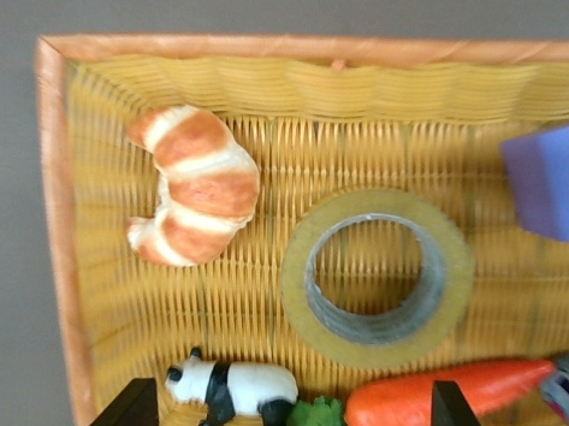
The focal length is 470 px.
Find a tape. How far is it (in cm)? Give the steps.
Location: (393, 337)
Opposite edges: (280, 278), (472, 278)
Apparent size = 472 − 280 = 192 px
Physical size ≈ 11.4 cm
Depth = focal length × physical size ÷ apparent size = 470 × 11.4 ÷ 192 = 27.9 cm
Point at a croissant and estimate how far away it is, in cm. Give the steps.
Location: (208, 175)
Opposite edges: (192, 106), (194, 265)
Apparent size = √((194 − 192)² + (265 − 106)²) = 159 px
Physical size ≈ 9.7 cm
Depth = focal length × physical size ÷ apparent size = 470 × 9.7 ÷ 159 = 28.7 cm
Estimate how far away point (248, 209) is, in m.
0.28
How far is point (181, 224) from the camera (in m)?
0.28
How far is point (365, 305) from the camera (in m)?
0.33
